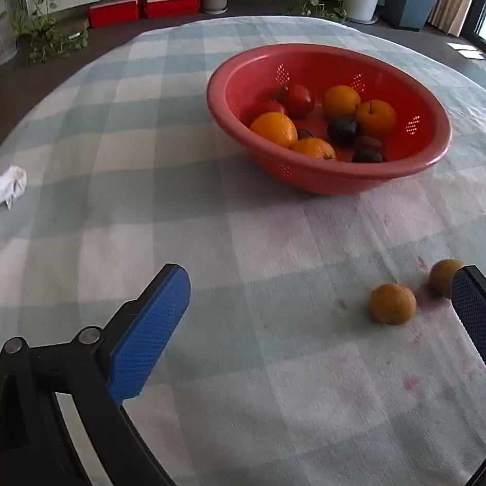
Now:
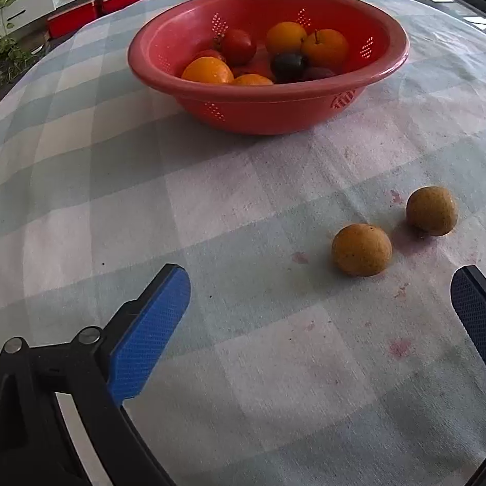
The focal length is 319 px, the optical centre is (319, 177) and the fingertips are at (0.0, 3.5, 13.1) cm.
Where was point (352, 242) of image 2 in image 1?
[388, 298]
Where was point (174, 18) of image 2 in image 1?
[244, 64]
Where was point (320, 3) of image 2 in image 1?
[376, 73]
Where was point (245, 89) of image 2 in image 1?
[315, 160]
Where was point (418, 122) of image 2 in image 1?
[446, 198]
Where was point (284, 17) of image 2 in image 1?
[342, 80]
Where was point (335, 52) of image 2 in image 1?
[385, 124]
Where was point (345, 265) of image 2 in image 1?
[378, 315]
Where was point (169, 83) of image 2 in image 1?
[244, 135]
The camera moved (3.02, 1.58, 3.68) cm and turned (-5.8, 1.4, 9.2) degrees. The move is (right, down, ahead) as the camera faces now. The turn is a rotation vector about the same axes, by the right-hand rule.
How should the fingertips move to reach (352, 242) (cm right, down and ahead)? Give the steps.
In image 1: (388, 298)
Lens distortion: too large to triangulate
Depth by eye ≈ 14.4 cm
Right of the camera = (x - centre x) × depth / focal length = (352 - 319) × 14.4 / 319 = 1.5 cm
Down from the camera = (y - centre y) × depth / focal length = (242 - 177) × 14.4 / 319 = 2.9 cm
From the fingertips = (right, down, depth) - fingertips = (1.5, 2.9, 14.4) - (0.0, 3.5, 13.1) = (1.5, -0.6, 1.3) cm
Would the fingertips close on that exact spot? maybe
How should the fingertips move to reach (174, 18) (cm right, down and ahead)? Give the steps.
In image 1: (244, 64)
Lens distortion: too large to triangulate
Depth by eye ≈ 22.4 cm
Right of the camera ≈ -12.2 cm
Down from the camera ≈ -13.3 cm
From the fingertips = (right, down, depth) - fingertips = (-12.2, -13.3, 22.4) - (0.0, 3.5, 13.1) = (-12.2, -16.8, 9.3) cm
Would the fingertips close on that exact spot? no
